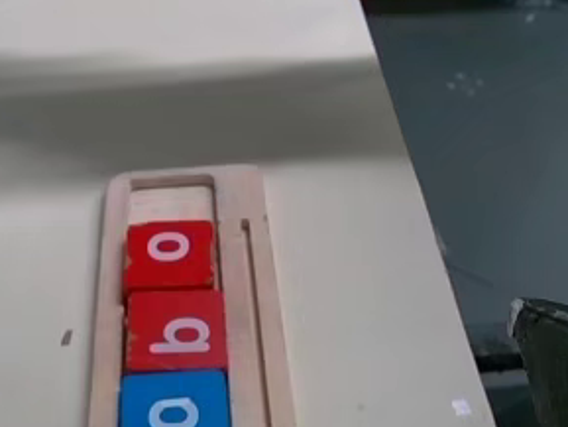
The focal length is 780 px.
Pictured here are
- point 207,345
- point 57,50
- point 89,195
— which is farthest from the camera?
point 57,50

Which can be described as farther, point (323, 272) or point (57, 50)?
point (57, 50)

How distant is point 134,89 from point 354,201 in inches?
4.65

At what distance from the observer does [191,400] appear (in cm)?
22.3

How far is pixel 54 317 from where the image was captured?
0.255m

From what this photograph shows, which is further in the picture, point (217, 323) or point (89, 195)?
point (89, 195)

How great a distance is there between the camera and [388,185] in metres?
0.314

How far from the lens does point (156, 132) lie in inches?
13.04

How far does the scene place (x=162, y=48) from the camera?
380 millimetres

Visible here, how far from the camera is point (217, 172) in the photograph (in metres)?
0.308

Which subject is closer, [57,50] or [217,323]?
[217,323]

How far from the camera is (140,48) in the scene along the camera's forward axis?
37.9cm

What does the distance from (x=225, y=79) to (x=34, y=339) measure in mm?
163

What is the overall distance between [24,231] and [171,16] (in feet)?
0.540

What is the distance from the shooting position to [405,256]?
0.285 m

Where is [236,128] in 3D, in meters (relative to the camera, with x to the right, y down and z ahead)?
(-0.021, -0.036, 0.336)

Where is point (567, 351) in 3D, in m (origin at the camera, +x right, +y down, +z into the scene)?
(0.033, 0.016, 0.095)

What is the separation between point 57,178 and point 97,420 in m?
0.119

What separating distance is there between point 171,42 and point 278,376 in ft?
0.675

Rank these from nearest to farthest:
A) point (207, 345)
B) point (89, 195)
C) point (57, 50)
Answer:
point (207, 345), point (89, 195), point (57, 50)

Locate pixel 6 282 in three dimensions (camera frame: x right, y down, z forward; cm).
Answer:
(-9.9, 2.4, 26.6)

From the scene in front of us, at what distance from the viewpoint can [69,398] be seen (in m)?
0.232

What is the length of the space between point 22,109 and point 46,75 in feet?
0.089
